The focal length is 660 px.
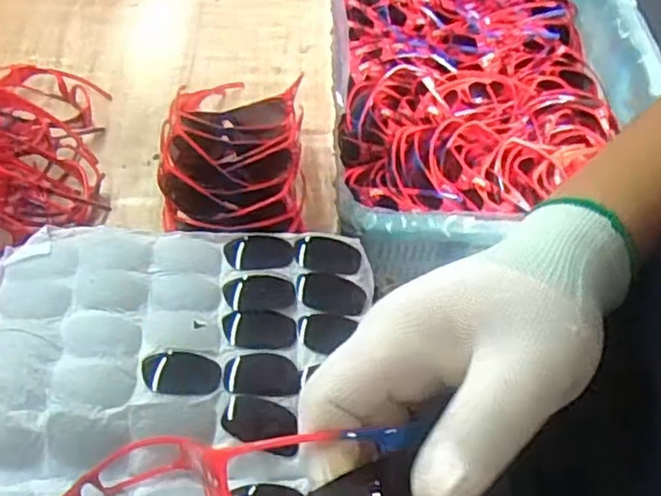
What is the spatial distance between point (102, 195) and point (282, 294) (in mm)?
288

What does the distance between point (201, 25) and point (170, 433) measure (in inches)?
23.85

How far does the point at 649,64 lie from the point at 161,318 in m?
0.820

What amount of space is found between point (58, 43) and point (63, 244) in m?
0.432

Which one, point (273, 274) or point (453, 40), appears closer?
point (273, 274)

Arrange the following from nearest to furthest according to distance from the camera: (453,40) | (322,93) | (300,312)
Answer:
(300,312)
(322,93)
(453,40)

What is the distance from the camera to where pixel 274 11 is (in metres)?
0.911

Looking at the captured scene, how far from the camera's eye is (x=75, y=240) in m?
0.526

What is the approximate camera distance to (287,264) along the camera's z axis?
0.536 meters

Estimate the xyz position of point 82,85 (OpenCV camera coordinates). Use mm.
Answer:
(-293, -192, 769)

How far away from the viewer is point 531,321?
0.770ft

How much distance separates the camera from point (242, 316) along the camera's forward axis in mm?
507

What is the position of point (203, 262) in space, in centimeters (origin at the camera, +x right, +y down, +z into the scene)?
(-10.3, 1.2, 53.0)

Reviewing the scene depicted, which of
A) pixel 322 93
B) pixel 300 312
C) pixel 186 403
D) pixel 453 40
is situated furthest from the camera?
pixel 453 40

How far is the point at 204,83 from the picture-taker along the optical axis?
0.829 meters

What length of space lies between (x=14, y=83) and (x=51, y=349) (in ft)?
1.378

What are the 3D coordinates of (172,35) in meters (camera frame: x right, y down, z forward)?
(-0.207, -0.278, 0.856)

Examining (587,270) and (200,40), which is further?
(200,40)

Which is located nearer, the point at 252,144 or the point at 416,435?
the point at 416,435

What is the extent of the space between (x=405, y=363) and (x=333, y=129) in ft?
1.905

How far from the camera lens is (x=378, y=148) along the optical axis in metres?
0.942

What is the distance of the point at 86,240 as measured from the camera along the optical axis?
52.4cm

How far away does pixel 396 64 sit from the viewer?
103.1 centimetres
